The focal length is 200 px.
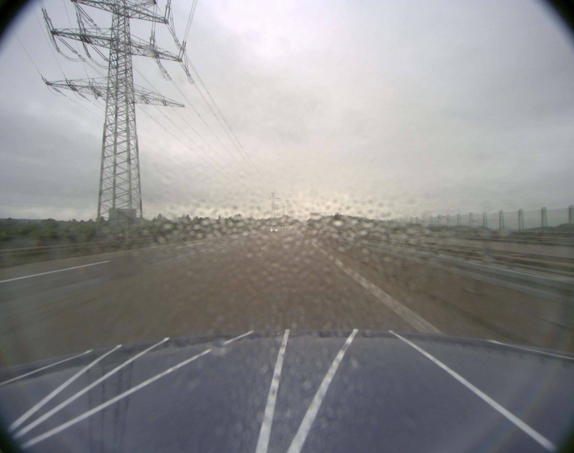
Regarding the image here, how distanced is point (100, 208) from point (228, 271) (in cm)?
5381

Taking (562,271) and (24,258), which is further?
(24,258)

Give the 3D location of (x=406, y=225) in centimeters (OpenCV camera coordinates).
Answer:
(2601, -76, 4421)

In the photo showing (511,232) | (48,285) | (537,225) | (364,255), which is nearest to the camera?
(48,285)

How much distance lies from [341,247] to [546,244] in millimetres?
21423

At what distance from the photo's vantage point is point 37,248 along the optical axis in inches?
485

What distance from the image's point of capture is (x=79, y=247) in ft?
44.8

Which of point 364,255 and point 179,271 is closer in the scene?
point 179,271

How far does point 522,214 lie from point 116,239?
41.0 m

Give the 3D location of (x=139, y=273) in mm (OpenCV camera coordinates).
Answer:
(-5874, 1780, 7990)

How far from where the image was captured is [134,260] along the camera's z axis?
1138 cm

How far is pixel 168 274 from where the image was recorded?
7629 millimetres

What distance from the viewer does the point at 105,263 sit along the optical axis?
10449mm

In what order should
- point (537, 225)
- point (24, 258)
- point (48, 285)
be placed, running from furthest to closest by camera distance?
1. point (537, 225)
2. point (24, 258)
3. point (48, 285)

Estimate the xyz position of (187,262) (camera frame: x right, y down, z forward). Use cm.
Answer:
(-512, 170, 1030)

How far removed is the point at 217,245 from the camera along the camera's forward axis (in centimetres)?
1964

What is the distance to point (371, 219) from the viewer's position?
211ft

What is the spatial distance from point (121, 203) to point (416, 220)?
6828 cm

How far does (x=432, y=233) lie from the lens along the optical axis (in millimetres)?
35995

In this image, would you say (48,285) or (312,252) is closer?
(48,285)

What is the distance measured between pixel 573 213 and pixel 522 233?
429 cm

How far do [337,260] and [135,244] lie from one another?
2044cm

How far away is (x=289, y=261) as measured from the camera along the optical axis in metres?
9.46
